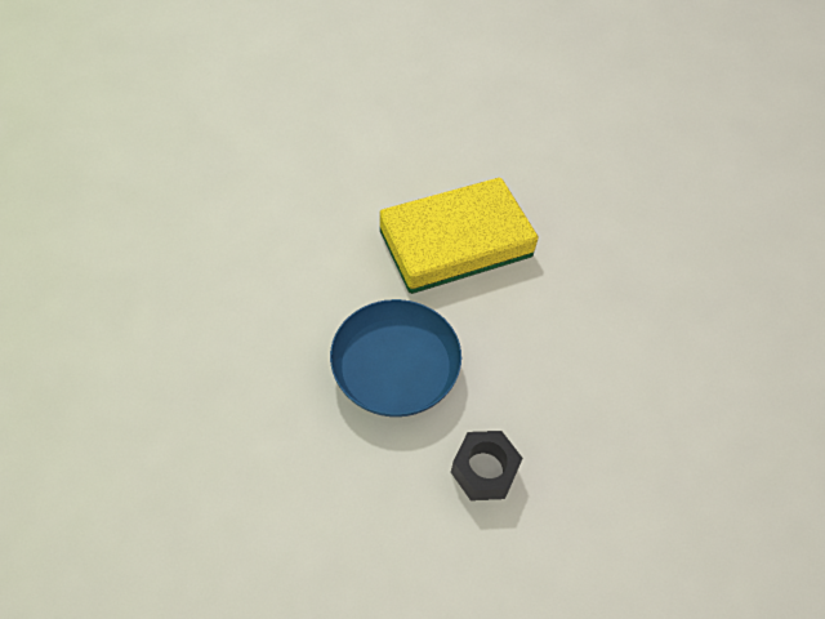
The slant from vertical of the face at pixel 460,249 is 90 degrees.
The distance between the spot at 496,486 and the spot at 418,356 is 11.1 cm.
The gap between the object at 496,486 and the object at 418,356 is 2.8 cm.
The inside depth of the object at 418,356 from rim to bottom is 1.5 cm.
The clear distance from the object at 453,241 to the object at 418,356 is 1.9 cm.
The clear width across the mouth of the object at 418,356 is 8.8 cm.
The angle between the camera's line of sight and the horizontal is 57 degrees.
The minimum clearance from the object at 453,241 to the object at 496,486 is 12.5 cm.
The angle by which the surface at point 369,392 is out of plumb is 90 degrees.
